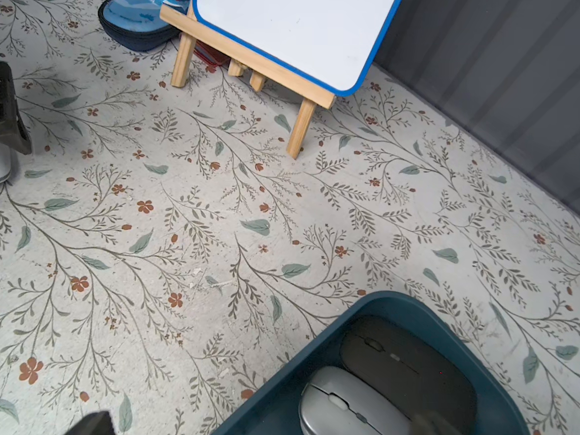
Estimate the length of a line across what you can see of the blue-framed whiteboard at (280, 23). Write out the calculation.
Actual size ≈ 20.2 cm
Endpoints: (203, 23), (389, 23)
Size in pixels = 389 - 203 = 186 px
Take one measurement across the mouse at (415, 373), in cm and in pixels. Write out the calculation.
Actual size ≈ 5.7 cm
Endpoints: (392, 403), (435, 349)
Size in pixels = √((435 - 392)² + (403 - 349)²) = 69 px
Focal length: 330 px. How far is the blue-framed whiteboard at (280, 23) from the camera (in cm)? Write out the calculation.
Distance from the camera = focal length × actual size / size in pixels = 330 × 20.2 / 186 = 35.8 cm
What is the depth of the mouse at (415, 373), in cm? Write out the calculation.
Distance from the camera = focal length × actual size / size in pixels = 330 × 5.7 / 69 = 27.3 cm
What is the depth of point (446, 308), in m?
0.36
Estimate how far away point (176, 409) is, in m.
0.27
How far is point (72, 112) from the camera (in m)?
0.40
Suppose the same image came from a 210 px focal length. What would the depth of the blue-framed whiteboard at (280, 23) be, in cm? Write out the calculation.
Distance from the camera = focal length × actual size / size in pixels = 210 × 20.2 / 186 = 22.8 cm
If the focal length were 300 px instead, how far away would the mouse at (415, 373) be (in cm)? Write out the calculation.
Distance from the camera = focal length × actual size / size in pixels = 300 × 5.7 / 69 = 24.8 cm
